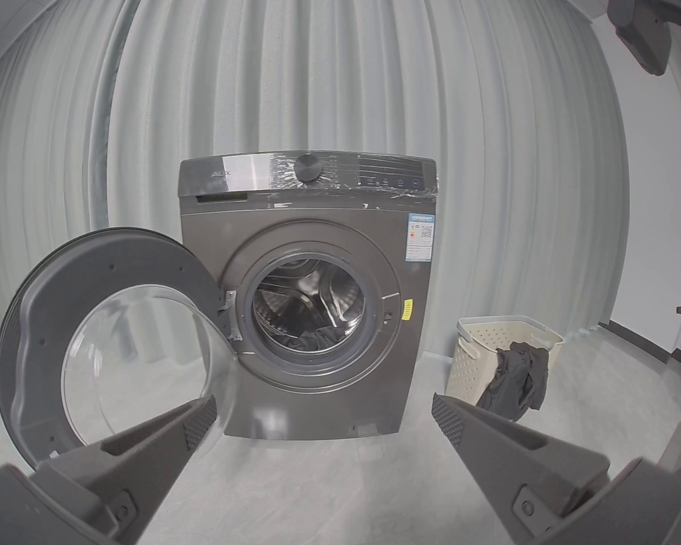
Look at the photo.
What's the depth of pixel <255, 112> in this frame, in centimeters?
~82.1cm.

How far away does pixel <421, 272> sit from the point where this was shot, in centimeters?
~54.6cm.

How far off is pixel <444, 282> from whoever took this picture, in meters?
~1.090m.

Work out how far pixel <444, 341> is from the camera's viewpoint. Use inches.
~44.8in.

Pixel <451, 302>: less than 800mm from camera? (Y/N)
N.

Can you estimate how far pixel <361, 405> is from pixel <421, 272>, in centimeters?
~42.1cm.

